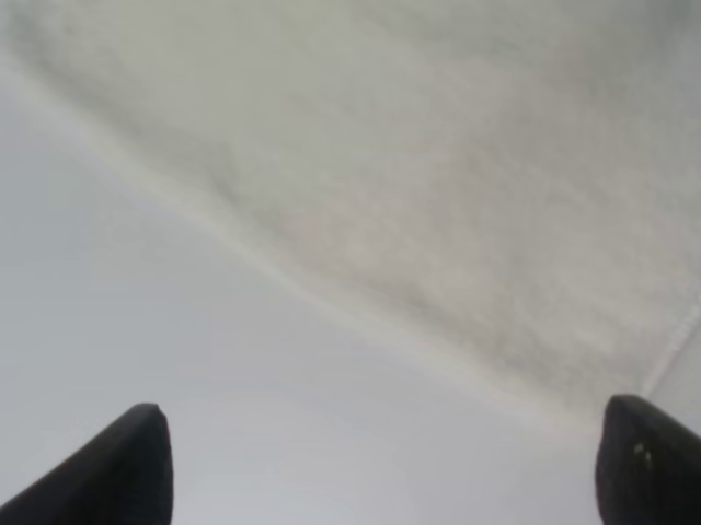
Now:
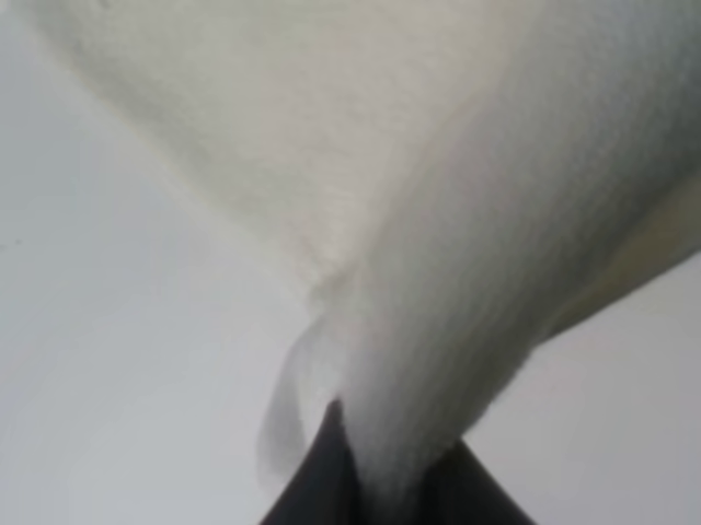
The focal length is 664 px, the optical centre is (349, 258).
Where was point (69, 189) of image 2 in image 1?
[147, 176]
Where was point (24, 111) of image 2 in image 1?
[114, 111]
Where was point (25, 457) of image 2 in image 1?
[65, 440]
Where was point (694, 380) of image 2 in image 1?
[671, 300]
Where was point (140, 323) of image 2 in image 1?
[201, 292]
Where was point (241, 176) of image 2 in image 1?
[305, 156]
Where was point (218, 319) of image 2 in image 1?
[274, 283]
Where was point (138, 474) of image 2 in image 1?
[184, 442]
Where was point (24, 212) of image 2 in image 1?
[101, 198]
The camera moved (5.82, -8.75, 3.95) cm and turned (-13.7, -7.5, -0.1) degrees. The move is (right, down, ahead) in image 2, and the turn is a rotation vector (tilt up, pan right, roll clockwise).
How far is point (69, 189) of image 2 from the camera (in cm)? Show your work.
Same point in image 1: (147, 176)
Lens distortion: small
Corrected for the turn = (147, 176) rotated by (13.7, 7.5, 0.1) degrees = (230, 11)
Shift in y = 11 − 189 = -178 px
Pixels from centre = 11 − 258 = -247 px
Depth = (focal length × move down − pixels from centre × move ahead) / shift = (664 × (-8.75) − (-247) × 3.95) / (-178) = (-5810 − (-975.65)) / (-178) = -4834.35 / (-178) = 27.2 cm
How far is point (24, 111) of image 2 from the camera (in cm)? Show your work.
Same point in image 1: (114, 111)
Lens distortion: small
Corrected for the turn = (114, 111) rotated by (13.7, 7.5, 0.1) degrees = (193, -59)
Shift in y = -59 − 111 = -170 px
Pixels from centre = -59 − 258 = -317 px
Depth = (focal length × move down − pixels from centre × move ahead) / shift = (664 × (-8.75) − (-317) × 3.95) / (-170) = (-5810 − (-1252.15)) / (-170) = -4557.85 / (-170) = 26.8 cm
